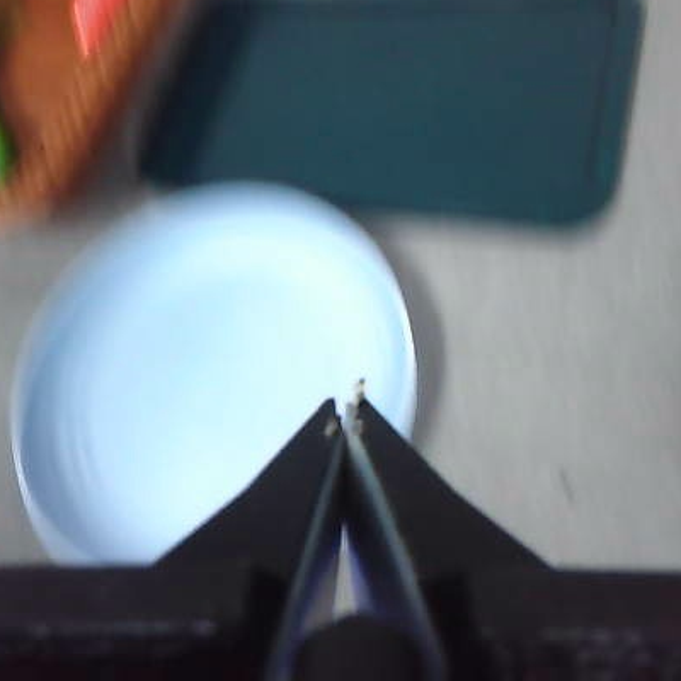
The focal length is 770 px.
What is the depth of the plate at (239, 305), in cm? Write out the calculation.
Real size ≈ 20.2 cm
Opposite edges: (14, 448), (387, 266)
Size in pixels = √((387 - 14)² + (448 - 266)²) = 415 px
Distance = focal length · real size / size in pixels = 770 · 20.2 / 415 = 37.5 cm
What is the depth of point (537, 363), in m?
0.347
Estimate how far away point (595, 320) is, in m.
0.348
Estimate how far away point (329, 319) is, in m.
0.383
